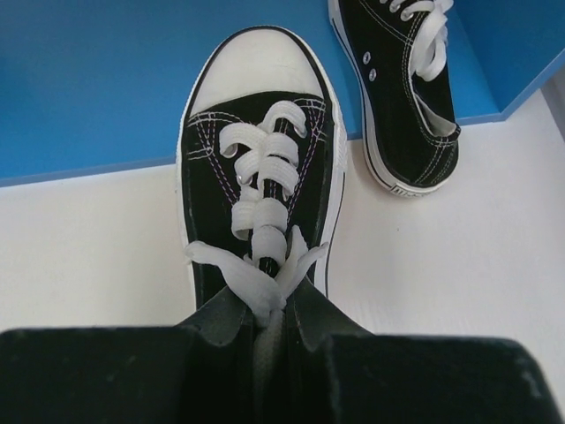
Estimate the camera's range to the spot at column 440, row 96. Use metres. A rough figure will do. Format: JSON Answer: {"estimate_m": 0.23}
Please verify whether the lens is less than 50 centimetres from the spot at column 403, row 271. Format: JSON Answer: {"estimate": true}
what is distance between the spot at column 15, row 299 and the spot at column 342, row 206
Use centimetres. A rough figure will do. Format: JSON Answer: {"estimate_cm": 25}
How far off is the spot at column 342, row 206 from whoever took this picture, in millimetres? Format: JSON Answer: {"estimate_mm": 270}
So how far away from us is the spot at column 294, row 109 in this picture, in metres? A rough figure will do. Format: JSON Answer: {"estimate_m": 0.15}
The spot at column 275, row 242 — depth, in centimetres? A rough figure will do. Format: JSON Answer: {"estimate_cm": 12}
